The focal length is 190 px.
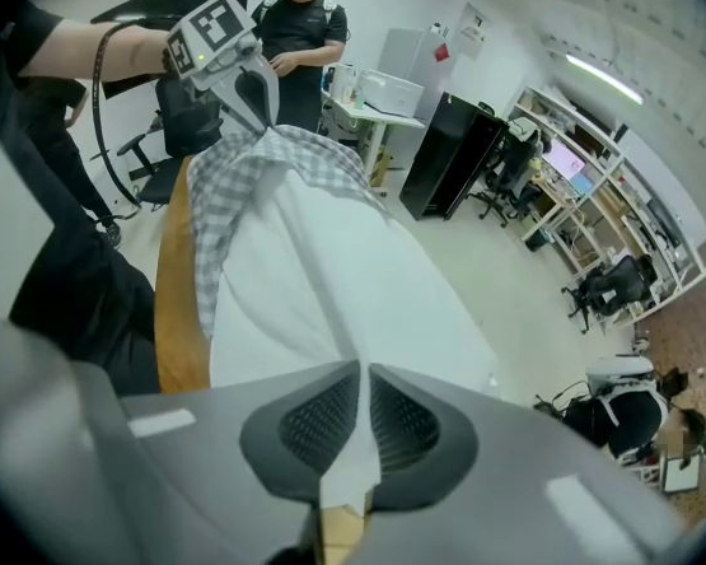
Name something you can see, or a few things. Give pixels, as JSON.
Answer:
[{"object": "bare white pillow", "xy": [335, 278]}]

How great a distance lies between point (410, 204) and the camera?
63.59 inches

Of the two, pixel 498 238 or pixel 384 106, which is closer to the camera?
pixel 384 106

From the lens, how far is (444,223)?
1664 mm

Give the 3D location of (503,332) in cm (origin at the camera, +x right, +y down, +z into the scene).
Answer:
(112.8, 40.2, 119.4)

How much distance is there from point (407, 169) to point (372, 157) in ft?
3.239

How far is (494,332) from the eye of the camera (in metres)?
1.183

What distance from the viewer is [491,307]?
128.5cm

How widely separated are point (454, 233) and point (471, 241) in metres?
0.191

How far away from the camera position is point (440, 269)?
4.557 feet

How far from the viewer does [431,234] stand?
61.06 inches

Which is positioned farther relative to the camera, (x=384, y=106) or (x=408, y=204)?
(x=408, y=204)

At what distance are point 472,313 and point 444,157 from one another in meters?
1.168

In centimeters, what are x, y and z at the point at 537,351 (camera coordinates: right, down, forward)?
(150.8, 61.0, 114.4)

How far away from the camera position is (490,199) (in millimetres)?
1919

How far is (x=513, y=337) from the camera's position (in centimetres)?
118.2

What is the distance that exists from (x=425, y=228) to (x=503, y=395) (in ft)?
4.707

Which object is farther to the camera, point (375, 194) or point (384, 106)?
point (375, 194)
